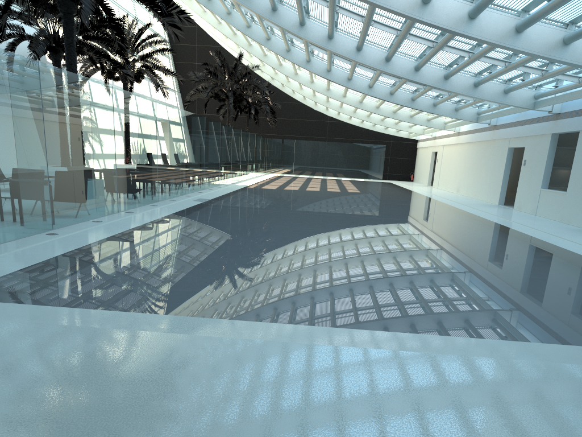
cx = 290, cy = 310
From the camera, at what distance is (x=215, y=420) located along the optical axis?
2.83 m

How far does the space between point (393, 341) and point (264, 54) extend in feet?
86.9

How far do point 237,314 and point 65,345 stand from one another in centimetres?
162

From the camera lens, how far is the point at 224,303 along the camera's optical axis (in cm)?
516

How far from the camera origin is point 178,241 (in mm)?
8463

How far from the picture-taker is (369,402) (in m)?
3.15

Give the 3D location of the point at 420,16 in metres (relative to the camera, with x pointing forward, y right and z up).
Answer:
(9.72, 2.54, 5.76)

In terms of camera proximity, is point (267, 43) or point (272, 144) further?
point (272, 144)

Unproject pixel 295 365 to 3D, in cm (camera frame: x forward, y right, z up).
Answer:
(363, 4, -40)

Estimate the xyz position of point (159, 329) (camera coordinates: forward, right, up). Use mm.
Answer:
(4257, -1125, -157)

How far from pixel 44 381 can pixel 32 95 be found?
638 cm

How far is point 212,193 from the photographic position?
1806 cm

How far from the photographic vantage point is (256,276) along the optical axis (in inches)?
250

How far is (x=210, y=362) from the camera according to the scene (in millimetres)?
3597

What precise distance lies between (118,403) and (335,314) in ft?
8.54

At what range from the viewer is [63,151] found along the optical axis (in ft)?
28.6

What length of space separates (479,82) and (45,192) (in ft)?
42.1

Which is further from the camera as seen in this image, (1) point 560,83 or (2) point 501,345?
(1) point 560,83

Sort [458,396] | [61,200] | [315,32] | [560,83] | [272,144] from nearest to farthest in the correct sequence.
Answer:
[458,396] < [61,200] < [560,83] < [315,32] < [272,144]

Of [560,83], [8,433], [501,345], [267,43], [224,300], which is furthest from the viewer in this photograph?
[267,43]

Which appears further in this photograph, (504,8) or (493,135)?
(493,135)

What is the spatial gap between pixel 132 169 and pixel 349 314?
8882 millimetres

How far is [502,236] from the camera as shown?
37.7ft
